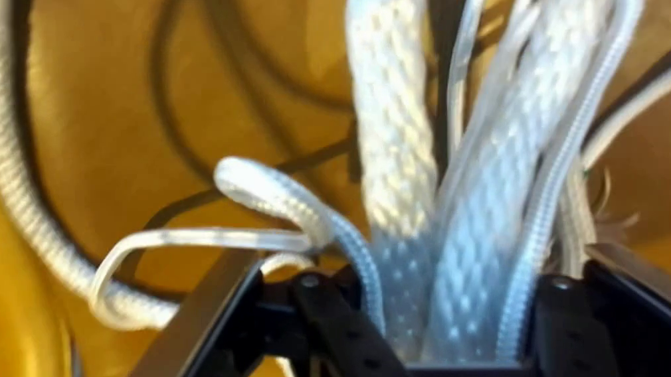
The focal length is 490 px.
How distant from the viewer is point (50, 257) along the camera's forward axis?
241mm

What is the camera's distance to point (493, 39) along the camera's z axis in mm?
196

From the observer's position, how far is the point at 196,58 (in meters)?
0.21

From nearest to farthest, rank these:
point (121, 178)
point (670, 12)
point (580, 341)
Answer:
point (580, 341)
point (670, 12)
point (121, 178)

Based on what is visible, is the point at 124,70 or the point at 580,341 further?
the point at 124,70

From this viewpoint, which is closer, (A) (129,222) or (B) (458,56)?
(B) (458,56)

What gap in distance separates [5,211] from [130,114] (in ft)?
0.30

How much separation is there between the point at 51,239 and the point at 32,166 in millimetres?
38

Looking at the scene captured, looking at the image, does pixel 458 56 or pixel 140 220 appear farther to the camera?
pixel 140 220

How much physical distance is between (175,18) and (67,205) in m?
0.11

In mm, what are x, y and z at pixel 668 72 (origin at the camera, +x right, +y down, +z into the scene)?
(128, -44, 198)

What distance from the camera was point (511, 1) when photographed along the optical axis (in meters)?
0.19

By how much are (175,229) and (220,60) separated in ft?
0.27

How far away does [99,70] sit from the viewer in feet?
0.70

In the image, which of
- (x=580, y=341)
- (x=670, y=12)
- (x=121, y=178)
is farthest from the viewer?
(x=121, y=178)

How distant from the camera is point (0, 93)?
0.699 feet

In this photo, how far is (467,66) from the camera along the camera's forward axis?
0.654ft

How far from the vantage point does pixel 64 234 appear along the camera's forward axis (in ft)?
0.80

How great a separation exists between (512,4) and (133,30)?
0.504ft

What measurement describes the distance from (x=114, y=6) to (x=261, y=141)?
8.3cm

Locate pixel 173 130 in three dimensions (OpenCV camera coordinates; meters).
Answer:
(-0.075, -0.027, 0.223)

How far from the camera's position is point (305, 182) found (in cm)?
23.0

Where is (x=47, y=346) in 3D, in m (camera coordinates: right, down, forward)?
(-0.167, 0.092, 0.271)
